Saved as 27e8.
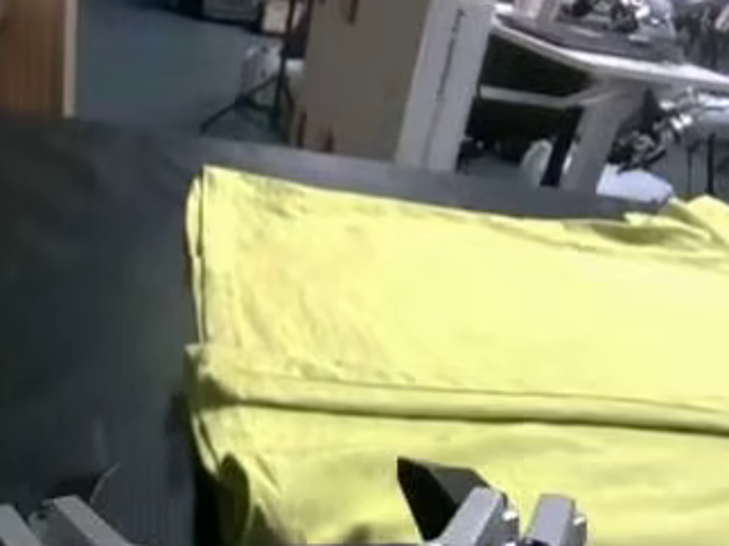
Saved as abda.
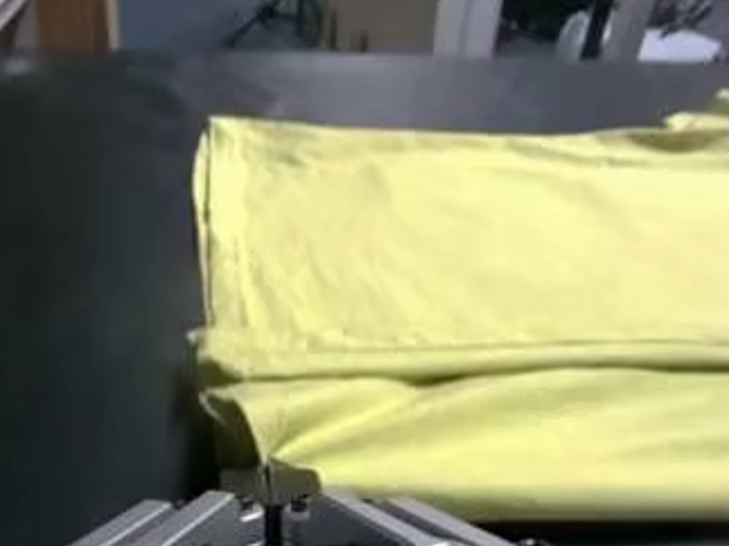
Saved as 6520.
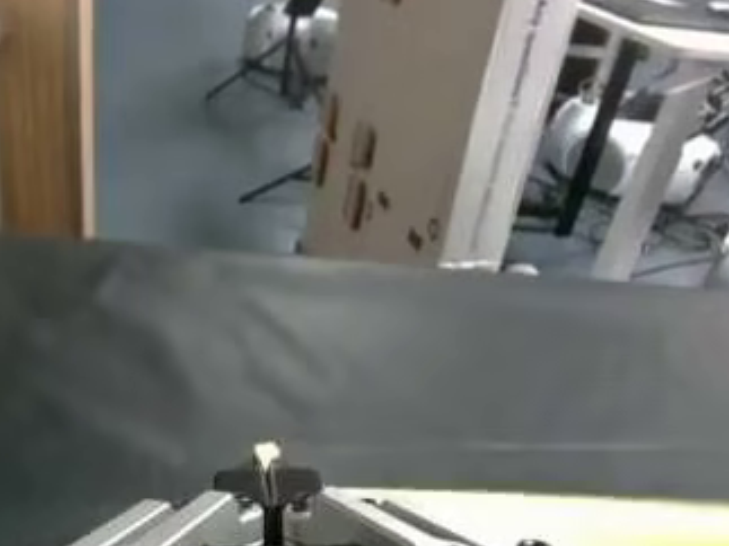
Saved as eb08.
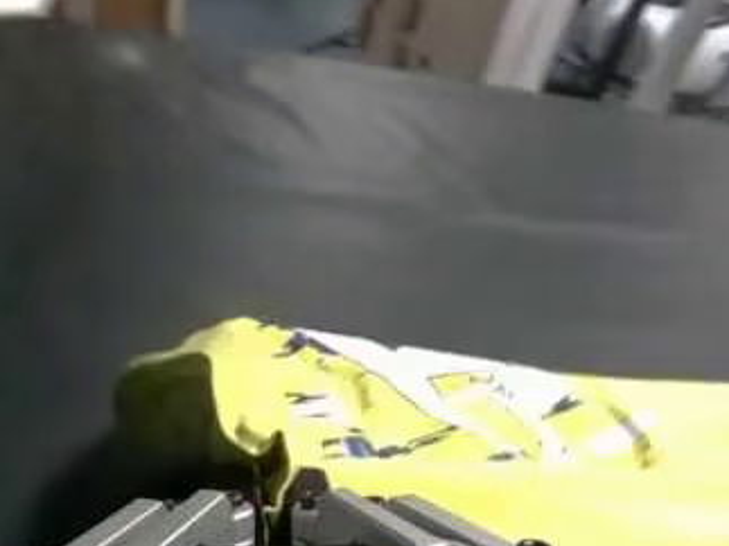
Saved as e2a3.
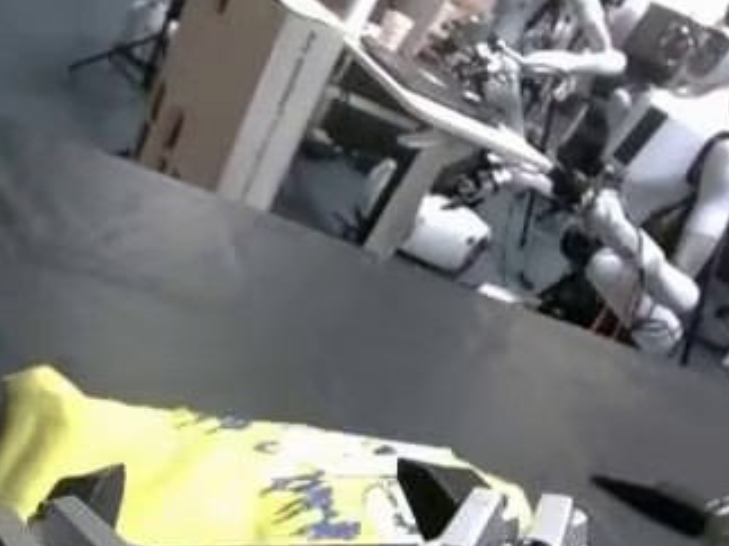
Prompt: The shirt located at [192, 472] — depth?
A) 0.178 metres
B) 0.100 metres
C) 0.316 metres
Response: C

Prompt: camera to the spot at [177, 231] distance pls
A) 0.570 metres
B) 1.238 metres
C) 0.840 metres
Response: A

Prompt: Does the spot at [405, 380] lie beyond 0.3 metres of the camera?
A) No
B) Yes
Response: B

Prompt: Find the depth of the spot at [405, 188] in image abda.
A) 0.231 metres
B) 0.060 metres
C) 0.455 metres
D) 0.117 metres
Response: C

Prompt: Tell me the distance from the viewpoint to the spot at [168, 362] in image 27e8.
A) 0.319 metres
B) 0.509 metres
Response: A

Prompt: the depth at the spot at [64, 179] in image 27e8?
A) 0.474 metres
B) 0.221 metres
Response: A

